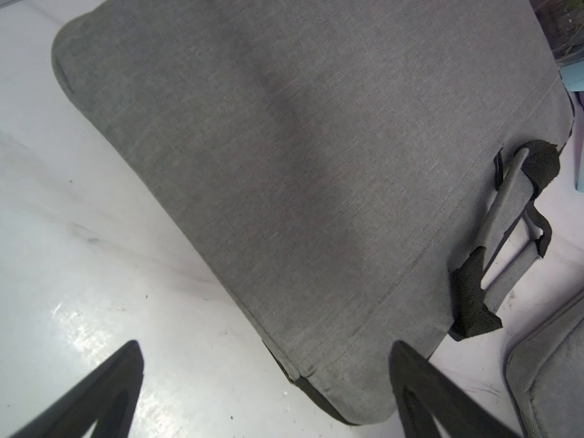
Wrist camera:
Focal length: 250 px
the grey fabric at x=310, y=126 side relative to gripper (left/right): Right.
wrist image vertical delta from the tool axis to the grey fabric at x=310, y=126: 7 centimeters up.
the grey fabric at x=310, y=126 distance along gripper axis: 9 centimeters.
